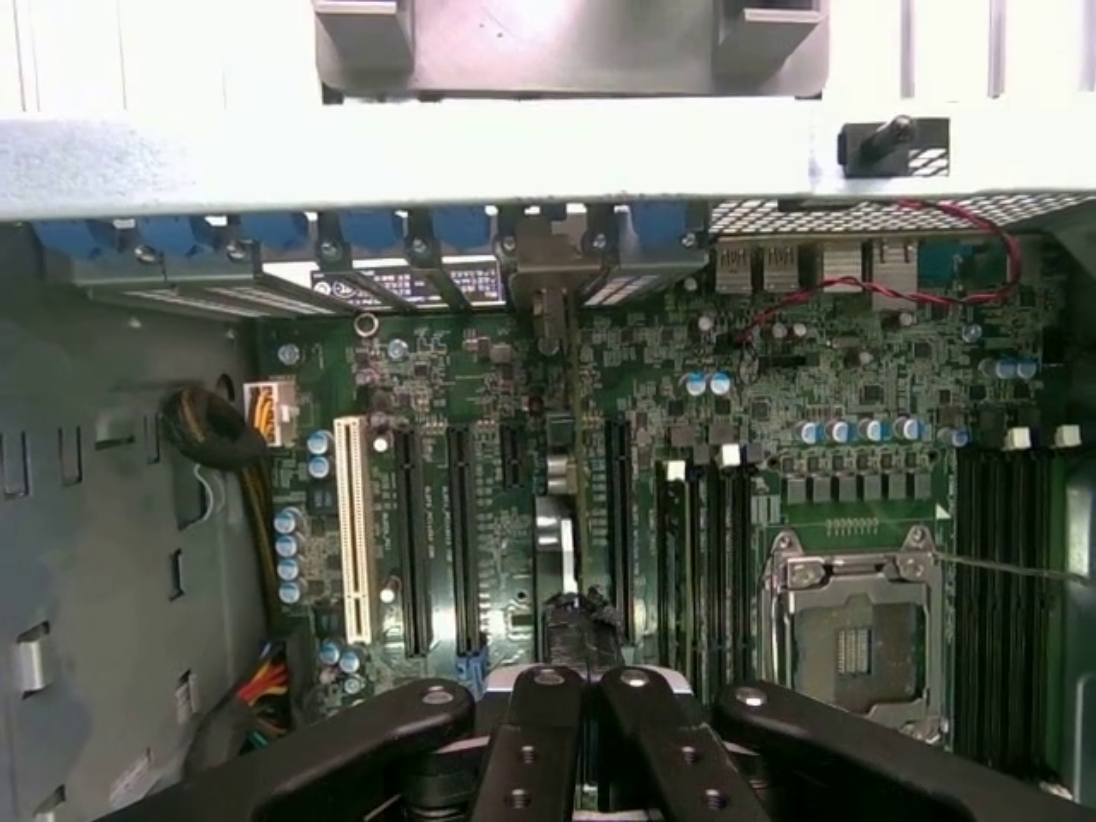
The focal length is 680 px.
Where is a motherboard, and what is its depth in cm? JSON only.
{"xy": [766, 500], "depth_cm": 26.9}
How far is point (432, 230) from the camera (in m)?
0.151
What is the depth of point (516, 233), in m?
0.153
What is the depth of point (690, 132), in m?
0.111
